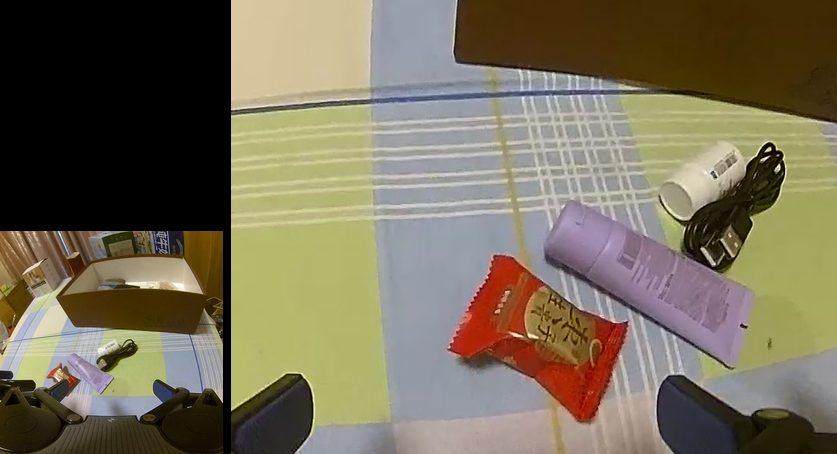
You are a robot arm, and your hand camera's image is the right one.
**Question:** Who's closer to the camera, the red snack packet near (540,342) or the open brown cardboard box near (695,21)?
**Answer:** the red snack packet

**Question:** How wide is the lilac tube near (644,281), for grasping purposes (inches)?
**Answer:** 1.3 inches

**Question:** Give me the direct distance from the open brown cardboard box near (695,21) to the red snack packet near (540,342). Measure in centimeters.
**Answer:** 19.0 centimeters

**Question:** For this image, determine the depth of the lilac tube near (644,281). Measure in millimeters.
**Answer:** 254 millimeters

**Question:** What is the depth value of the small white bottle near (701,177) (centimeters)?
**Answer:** 27.9 centimeters

